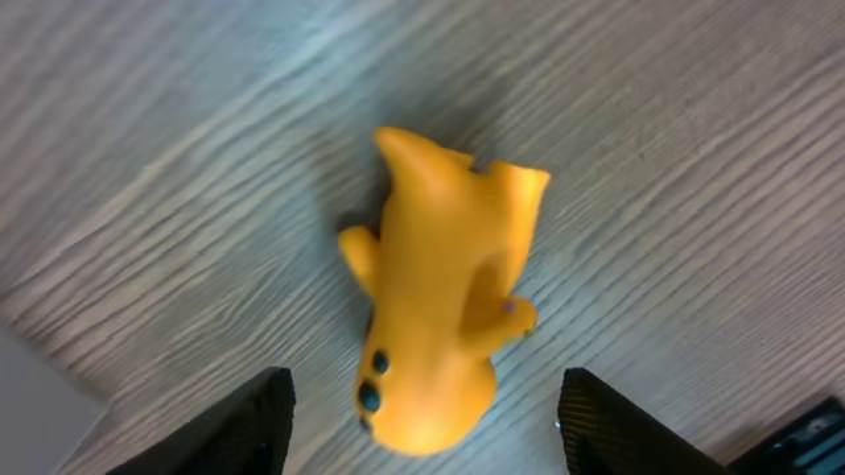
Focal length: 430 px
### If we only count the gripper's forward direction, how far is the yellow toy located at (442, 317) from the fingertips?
64 mm

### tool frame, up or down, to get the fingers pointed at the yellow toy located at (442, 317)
down

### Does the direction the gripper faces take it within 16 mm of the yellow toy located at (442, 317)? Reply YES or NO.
NO

